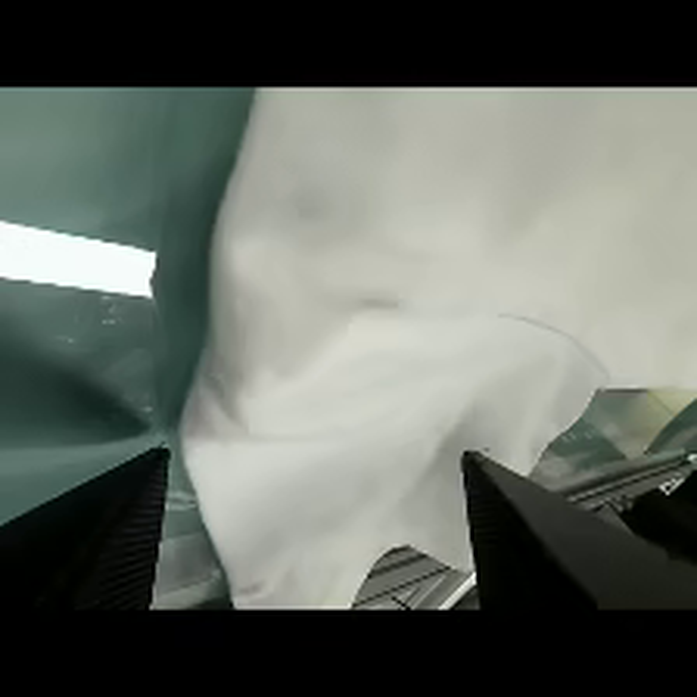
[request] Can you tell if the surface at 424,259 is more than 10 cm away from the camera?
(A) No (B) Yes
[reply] B
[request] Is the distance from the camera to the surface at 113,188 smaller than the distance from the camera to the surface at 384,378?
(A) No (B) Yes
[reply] B
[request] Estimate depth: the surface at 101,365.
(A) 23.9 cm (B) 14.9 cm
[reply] B
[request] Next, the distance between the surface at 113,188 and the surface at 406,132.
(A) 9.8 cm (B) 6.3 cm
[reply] B
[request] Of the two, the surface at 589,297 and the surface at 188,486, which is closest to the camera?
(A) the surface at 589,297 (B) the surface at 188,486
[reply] B
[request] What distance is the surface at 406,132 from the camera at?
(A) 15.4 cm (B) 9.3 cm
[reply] A
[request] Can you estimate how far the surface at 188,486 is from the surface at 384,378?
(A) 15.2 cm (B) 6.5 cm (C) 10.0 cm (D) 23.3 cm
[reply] B
